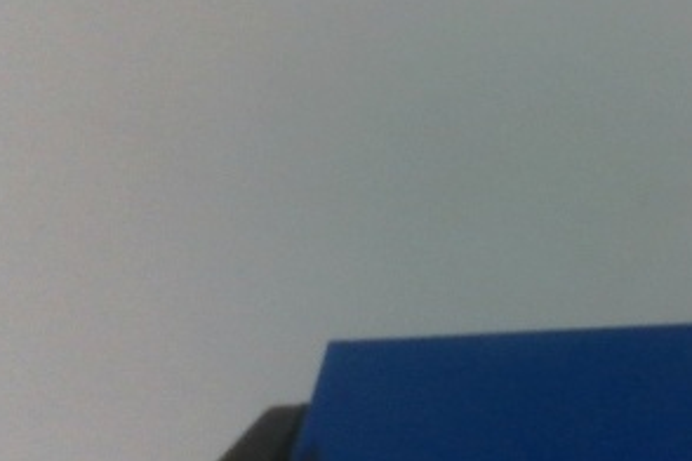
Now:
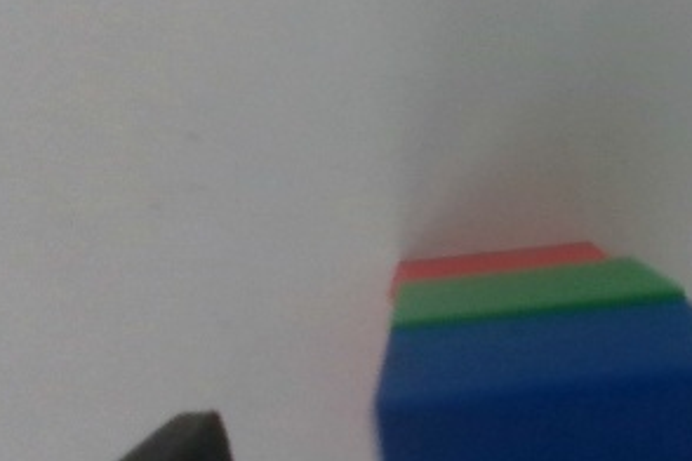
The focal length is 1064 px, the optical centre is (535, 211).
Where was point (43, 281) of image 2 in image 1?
[635, 259]
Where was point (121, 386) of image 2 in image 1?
out of view
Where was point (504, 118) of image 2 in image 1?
out of view
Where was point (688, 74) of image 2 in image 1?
out of view
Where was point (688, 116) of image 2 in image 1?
out of view
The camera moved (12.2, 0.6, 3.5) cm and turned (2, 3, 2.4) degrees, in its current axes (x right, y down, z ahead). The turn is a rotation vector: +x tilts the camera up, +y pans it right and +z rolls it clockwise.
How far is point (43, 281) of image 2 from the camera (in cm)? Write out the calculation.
Same point in image 1: (635, 259)
Lens distortion: small
With the camera's turn undone = (635, 259) rotated by (-2, -3, -2.4) degrees = (582, 293)
Parallax in x = 582 - 43 = 539 px
Pixels from centre = 582 - 535 = 47 px
Depth = (focal length * move right - pixels from centre * move ahead) / parallax = (1064 * 12.2 - 47 * 3.5) / 539 = (12980.8 - 164.5) / 539 = 12816.3 / 539 = 23.8 cm
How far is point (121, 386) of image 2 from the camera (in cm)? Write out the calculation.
Same point in image 1: out of view, so can't triangulate
Depth by eye ~ 24.3 cm
